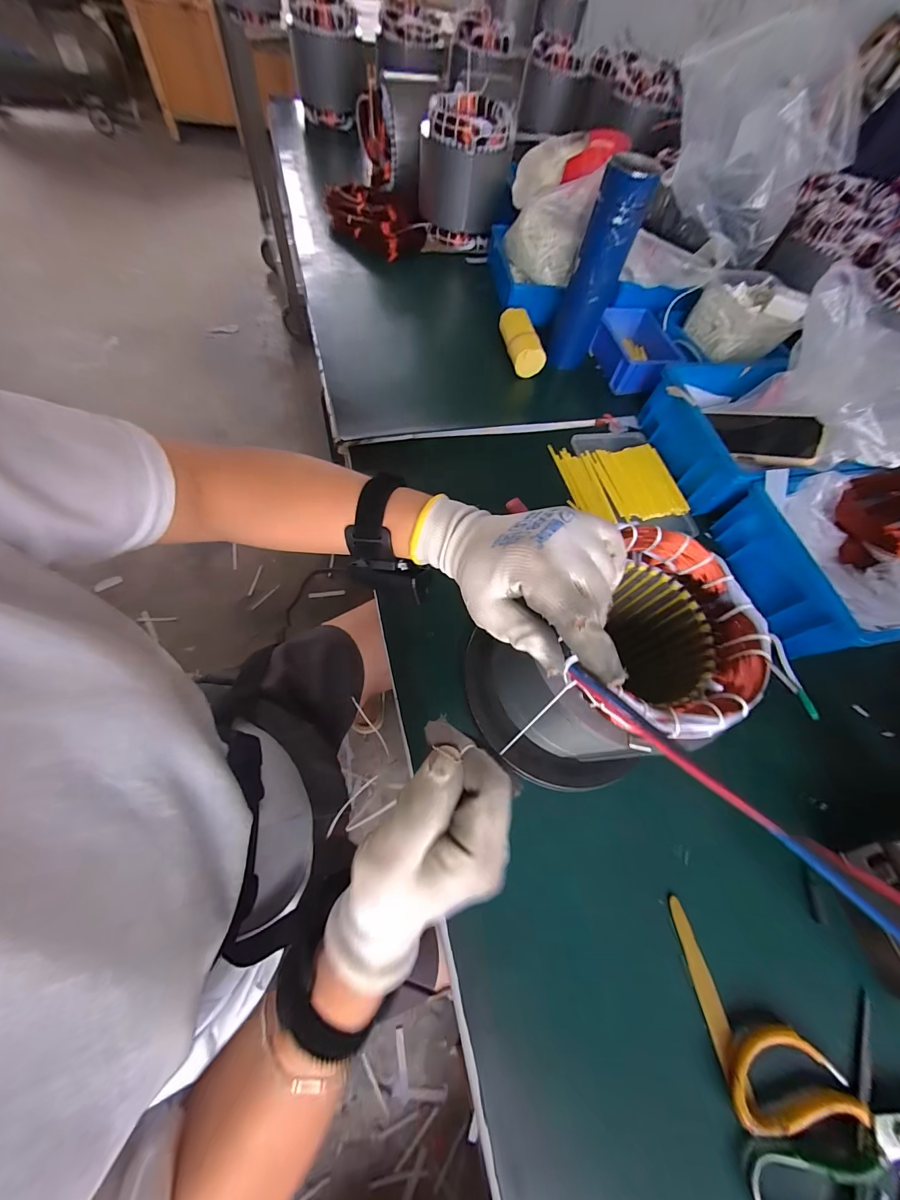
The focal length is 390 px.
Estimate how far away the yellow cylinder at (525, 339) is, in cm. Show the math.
Edge pixels: (507, 308), (534, 377)
True span ≈ 11.4 cm
Span in the image = sqrt((534 - 507)^2 + (377 - 308)^2) = 74 px
Distance = focal length * true span / span in the image = 390 * 11.4 / 74 = 60.1 cm
